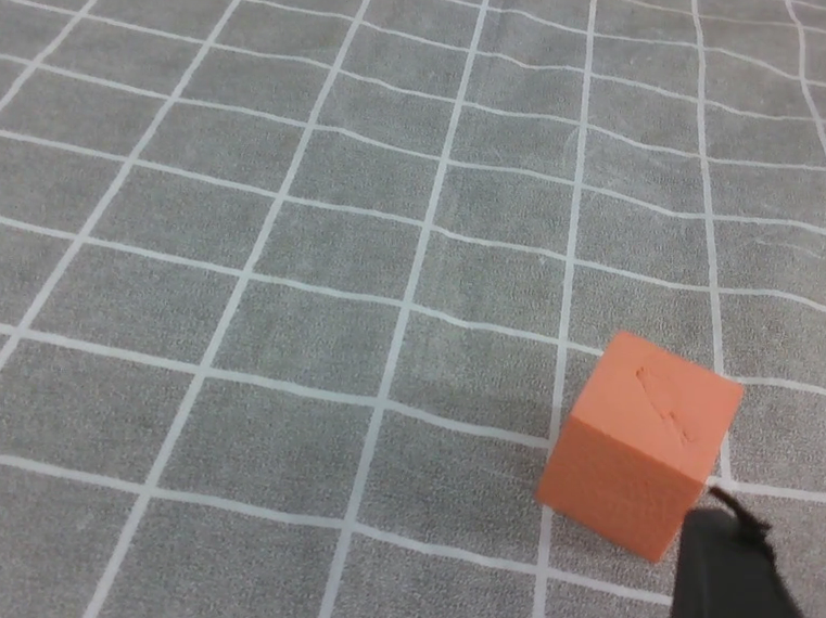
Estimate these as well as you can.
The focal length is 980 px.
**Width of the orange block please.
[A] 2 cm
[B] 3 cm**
[B] 3 cm

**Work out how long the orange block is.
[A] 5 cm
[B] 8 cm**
[A] 5 cm

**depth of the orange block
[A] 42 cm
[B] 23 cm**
[B] 23 cm

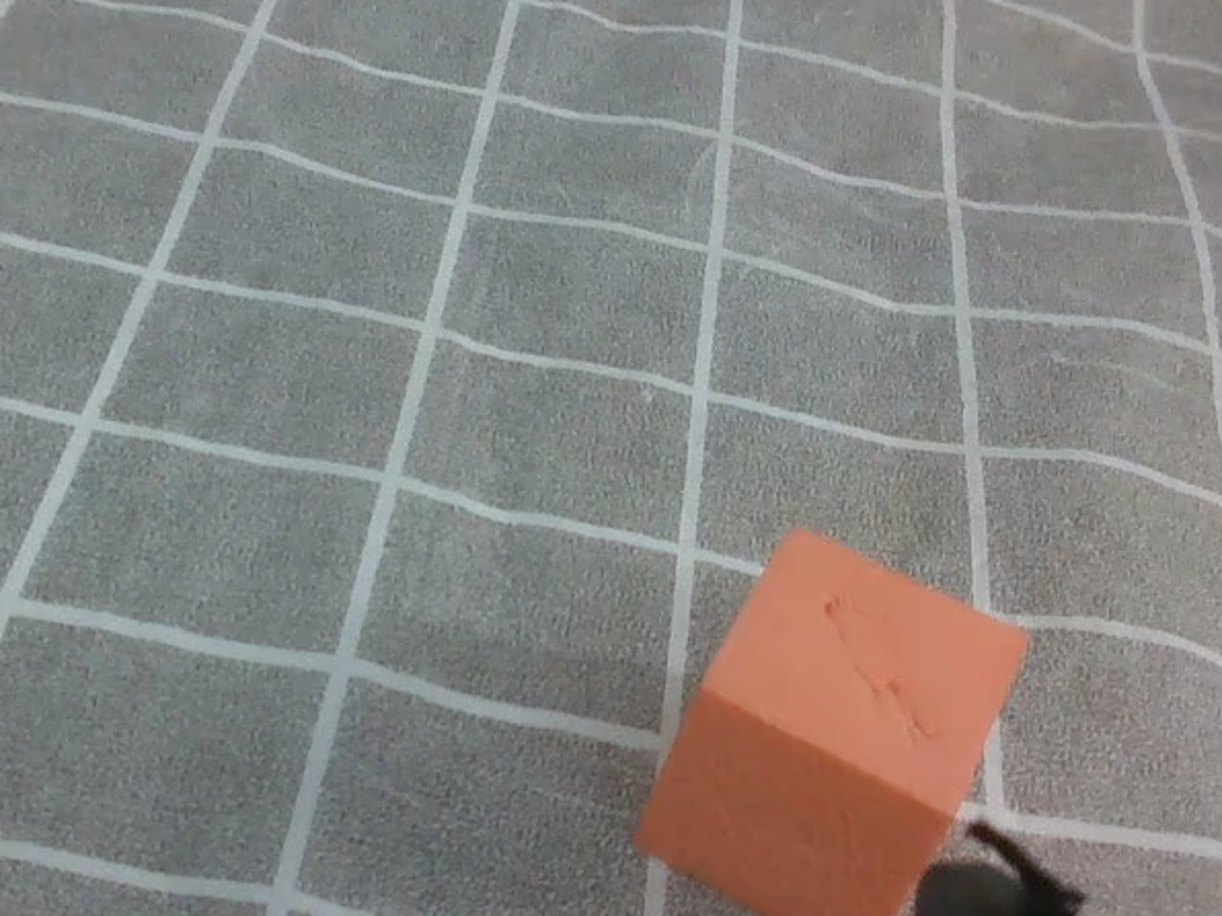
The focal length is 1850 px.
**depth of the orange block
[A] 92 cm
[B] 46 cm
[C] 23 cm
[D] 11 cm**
[C] 23 cm

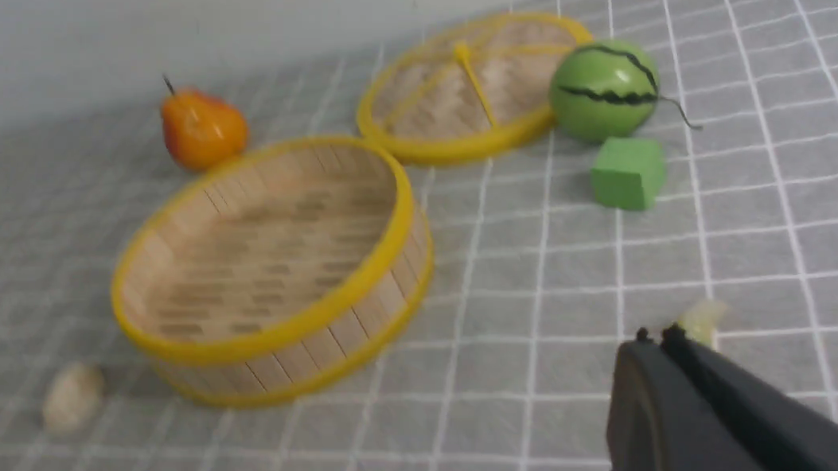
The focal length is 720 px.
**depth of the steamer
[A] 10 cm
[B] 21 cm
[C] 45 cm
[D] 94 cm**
[C] 45 cm

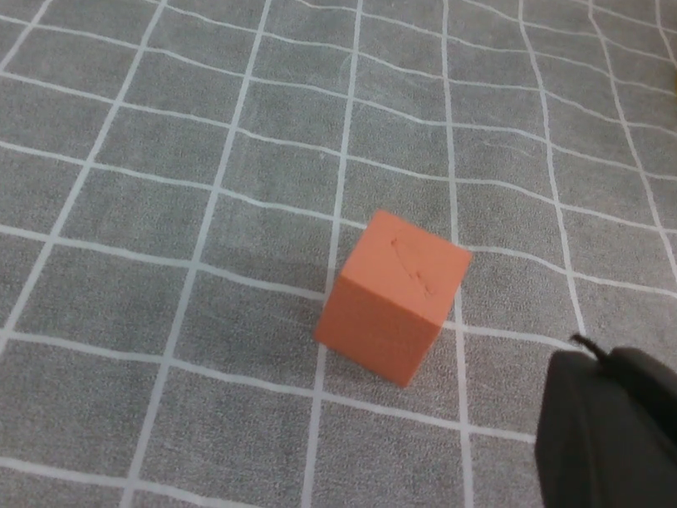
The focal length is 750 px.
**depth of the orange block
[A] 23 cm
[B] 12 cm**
[A] 23 cm

